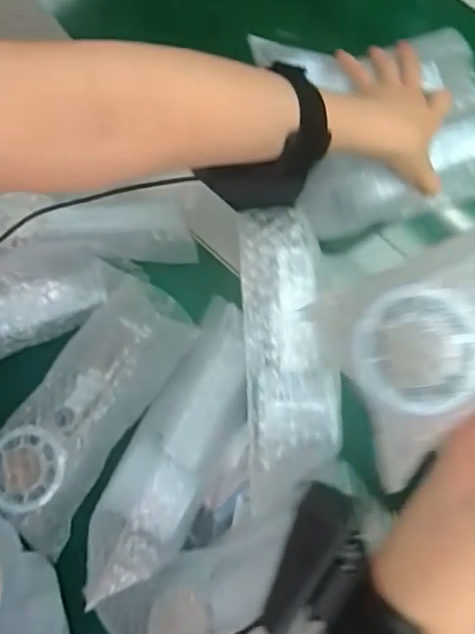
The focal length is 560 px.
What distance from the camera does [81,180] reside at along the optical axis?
10.80 inches

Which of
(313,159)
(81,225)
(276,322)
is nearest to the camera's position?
(313,159)

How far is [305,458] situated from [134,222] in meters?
0.23

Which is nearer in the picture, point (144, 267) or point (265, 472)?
point (265, 472)

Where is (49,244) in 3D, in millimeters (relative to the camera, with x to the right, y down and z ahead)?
(-144, -60, 454)

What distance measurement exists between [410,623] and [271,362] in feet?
0.64

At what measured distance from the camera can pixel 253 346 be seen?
0.42 metres

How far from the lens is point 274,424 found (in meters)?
0.42

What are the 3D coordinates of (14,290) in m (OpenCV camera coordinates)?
(-0.169, -0.025, 0.460)

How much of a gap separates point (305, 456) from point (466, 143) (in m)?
0.29

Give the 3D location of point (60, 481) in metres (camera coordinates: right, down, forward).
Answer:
(-0.124, 0.113, 0.453)

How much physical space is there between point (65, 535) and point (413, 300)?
1.193ft

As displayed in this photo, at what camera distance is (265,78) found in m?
0.31

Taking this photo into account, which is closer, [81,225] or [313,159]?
[313,159]

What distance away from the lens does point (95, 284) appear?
19.09 inches

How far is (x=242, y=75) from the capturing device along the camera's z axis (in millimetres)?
297

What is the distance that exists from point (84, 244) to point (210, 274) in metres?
0.11

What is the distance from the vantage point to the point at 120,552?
0.43m

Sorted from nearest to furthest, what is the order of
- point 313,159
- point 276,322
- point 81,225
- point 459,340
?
point 459,340, point 313,159, point 276,322, point 81,225

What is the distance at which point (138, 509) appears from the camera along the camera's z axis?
42.5 centimetres

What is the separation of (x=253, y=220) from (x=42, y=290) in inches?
6.89

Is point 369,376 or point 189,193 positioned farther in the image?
point 189,193

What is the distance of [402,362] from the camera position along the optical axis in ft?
0.83
